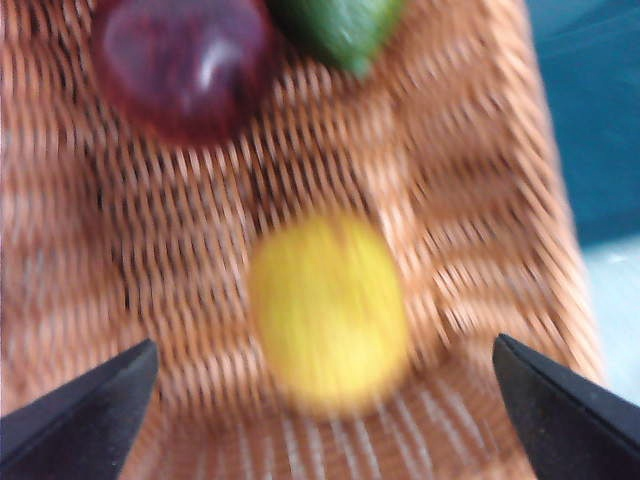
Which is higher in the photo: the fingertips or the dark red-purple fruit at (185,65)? The dark red-purple fruit at (185,65)
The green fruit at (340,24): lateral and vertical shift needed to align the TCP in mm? Right: 3 mm, then up: 86 mm
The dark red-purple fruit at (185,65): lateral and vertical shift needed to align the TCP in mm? Left: 44 mm, then up: 72 mm
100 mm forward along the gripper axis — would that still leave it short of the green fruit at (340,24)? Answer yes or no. No
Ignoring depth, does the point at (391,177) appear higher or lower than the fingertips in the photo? Higher
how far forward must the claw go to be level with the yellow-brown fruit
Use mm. 31 mm
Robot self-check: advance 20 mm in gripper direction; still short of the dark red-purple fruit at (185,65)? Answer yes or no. Yes
